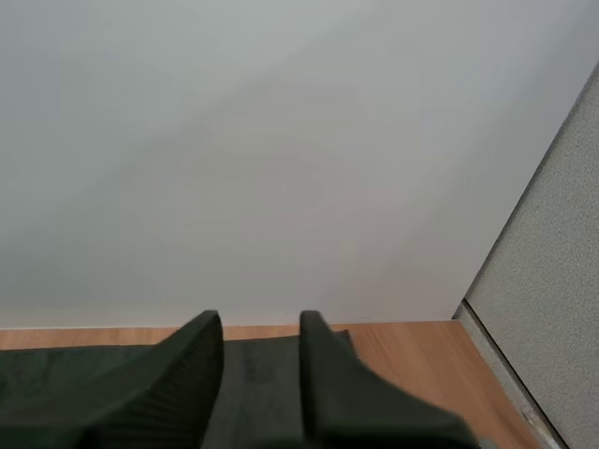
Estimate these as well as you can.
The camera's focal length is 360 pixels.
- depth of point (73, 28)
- 0.284 meters, roughly.
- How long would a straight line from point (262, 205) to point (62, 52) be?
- Estimated: 0.226 meters.
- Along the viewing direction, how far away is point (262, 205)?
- Somewhere near 0.415 meters.
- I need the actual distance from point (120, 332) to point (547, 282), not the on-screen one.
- That's roughly 0.577 meters.
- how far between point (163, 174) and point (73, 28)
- approx 0.141 meters
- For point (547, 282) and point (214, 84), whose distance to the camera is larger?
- Farther: point (547, 282)
